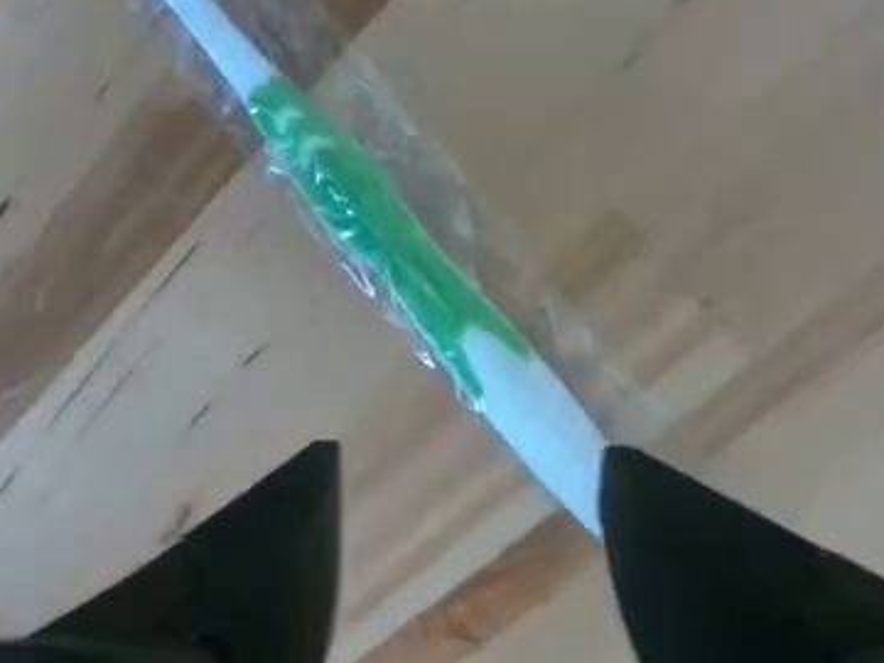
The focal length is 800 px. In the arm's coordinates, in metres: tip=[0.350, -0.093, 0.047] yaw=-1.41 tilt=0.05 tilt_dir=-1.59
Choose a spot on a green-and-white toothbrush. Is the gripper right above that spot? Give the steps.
Green-and-white toothbrush: pixel (511, 386)
Where the gripper would land: (439, 381)
Offset right in the picture ≈ 0.011 m
Offset up in the picture ≈ 0.002 m
Picture right, in the arm's axes = (cos(yaw), sin(yaw)) = (cos(-1.41), sin(-1.41)) = (0.160, -0.987)
Picture up, in the arm's axes = (-sin(yaw), cos(yaw)) = (0.987, 0.160)
Move = offset right · picture right + offset up · picture up = 0.011 · (0.160, -0.987) + 0.002 · (0.987, 0.160) = (0.004, -0.011) m
Goal = tip + move = (0.350, -0.093) + (0.004, -0.011) = (0.354, -0.104) m
Distance to move = √(0.004² + (-0.011)²) = 0.012 m
Lined up (within 0.02 m)? 0.012 < 0.02, so yes
